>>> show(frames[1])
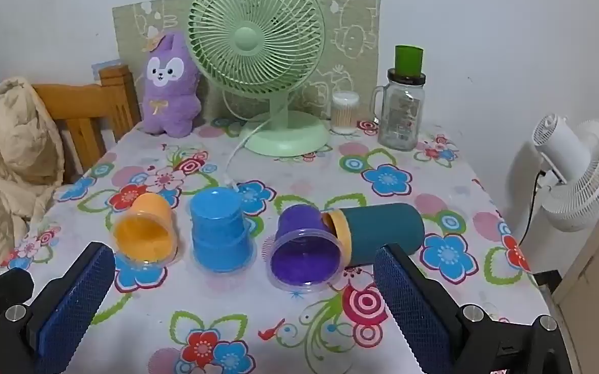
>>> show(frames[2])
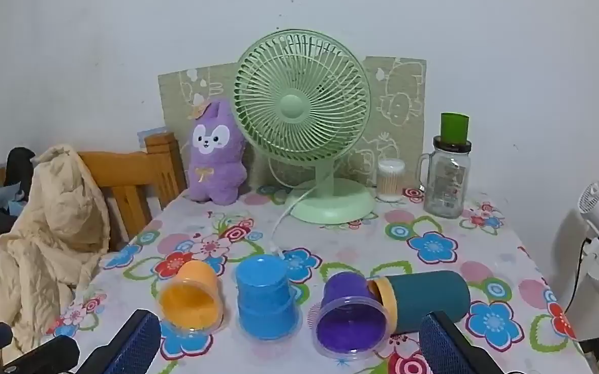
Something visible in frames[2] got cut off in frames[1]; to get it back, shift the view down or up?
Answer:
Up.
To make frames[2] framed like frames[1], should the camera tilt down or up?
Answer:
Down.
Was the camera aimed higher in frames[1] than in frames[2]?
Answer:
No.
